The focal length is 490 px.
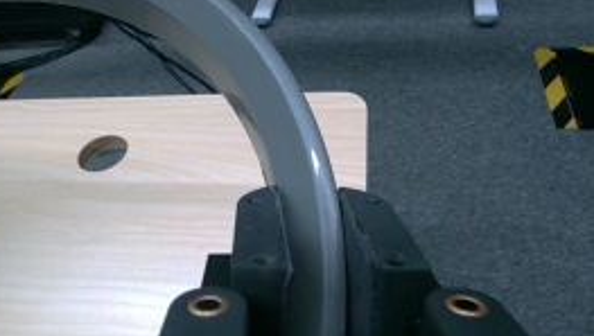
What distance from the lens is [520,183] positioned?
3.897 ft

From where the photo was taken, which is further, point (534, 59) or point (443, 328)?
point (534, 59)

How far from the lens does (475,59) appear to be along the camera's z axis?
1521 mm

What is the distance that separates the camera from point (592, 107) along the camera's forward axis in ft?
4.347

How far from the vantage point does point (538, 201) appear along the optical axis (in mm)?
1150

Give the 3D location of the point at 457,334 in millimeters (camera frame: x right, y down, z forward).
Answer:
(21, 22, 64)

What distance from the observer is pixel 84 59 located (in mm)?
1741

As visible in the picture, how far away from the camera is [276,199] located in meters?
0.097

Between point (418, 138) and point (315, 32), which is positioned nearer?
point (418, 138)

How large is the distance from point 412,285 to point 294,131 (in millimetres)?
44

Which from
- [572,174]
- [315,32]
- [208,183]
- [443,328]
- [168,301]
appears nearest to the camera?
[443,328]

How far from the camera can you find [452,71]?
4.902 feet

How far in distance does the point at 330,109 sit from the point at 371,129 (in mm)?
900

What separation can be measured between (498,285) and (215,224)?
0.810 meters

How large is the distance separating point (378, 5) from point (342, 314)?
180.8 centimetres

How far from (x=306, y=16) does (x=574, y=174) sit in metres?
1.012

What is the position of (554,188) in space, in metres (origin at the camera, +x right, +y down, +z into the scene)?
(0.595, 0.049, 1.173)

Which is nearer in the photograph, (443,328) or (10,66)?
(443,328)

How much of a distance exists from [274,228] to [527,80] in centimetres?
152.1

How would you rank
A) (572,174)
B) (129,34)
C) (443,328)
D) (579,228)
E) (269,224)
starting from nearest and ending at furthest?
1. (443,328)
2. (269,224)
3. (579,228)
4. (572,174)
5. (129,34)

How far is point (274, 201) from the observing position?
0.314 feet

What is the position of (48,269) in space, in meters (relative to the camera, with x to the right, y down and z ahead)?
(-0.199, 0.081, 0.375)

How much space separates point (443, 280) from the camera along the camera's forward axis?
103.6cm
